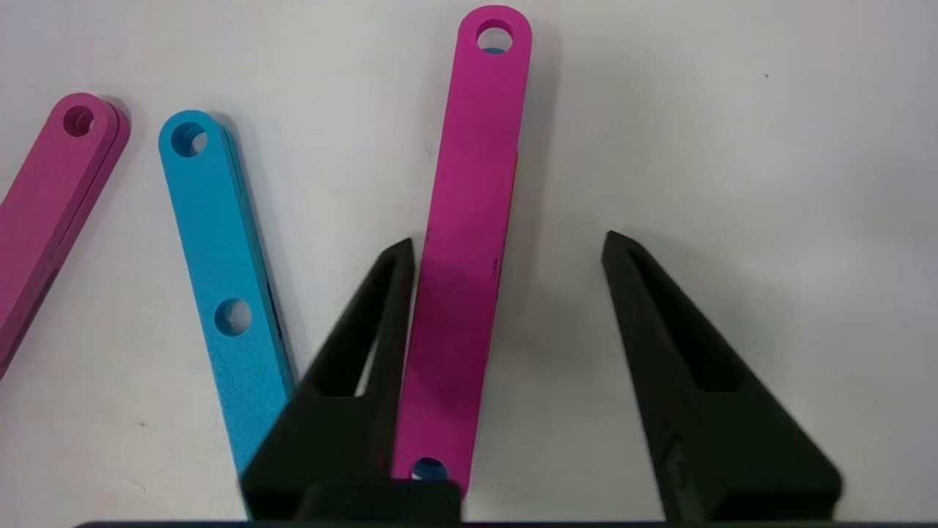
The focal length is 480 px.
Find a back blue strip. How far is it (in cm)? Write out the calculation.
Position in the image: (219, 279)
Endpoints: (195, 298), (269, 281)
Size in pixels = sqrt((269 - 195)^2 + (298 - 281)^2) = 76 px
Actual size ≈ 1.9 cm
Depth = focal length * actual size / size in pixels = 480 * 1.9 / 76 = 12.0 cm
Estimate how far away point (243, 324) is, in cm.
13.1
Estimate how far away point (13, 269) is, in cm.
12.9
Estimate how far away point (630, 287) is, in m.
0.11
